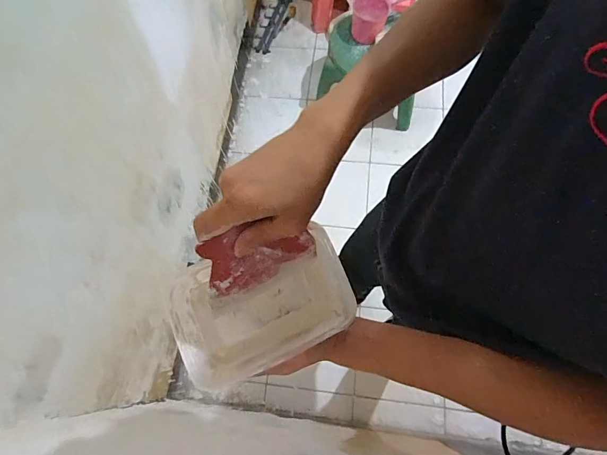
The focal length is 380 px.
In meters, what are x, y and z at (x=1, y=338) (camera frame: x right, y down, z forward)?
(-0.475, 0.175, 0.597)

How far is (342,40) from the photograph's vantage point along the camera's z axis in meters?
1.499

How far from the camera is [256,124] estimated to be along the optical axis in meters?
1.819

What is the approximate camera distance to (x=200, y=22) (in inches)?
56.59

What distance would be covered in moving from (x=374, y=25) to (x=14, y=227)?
1.358 metres

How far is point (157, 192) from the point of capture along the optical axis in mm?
1061

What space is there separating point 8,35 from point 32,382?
572mm

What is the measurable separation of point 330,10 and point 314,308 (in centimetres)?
179.3

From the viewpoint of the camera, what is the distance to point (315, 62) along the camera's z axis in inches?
71.97

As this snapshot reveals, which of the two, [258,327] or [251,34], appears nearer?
[258,327]

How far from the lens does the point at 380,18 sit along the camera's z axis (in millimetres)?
1426

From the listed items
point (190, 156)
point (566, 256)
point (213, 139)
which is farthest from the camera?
point (213, 139)

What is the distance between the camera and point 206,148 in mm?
1501

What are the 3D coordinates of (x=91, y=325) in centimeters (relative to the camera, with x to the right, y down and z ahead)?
(-45.7, 21.2, 81.6)

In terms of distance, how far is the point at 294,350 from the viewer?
0.363 m

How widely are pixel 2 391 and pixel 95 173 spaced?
1.382ft

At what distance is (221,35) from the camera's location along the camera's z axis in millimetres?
1557

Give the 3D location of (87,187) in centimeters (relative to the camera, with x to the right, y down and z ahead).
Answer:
(-44.2, -8.1, 77.7)

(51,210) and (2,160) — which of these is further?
(51,210)

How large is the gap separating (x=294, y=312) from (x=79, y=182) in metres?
0.578

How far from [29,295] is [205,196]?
0.816m

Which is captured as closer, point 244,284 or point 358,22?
point 244,284

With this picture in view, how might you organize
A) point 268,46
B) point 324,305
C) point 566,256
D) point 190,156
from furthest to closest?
point 268,46, point 190,156, point 324,305, point 566,256
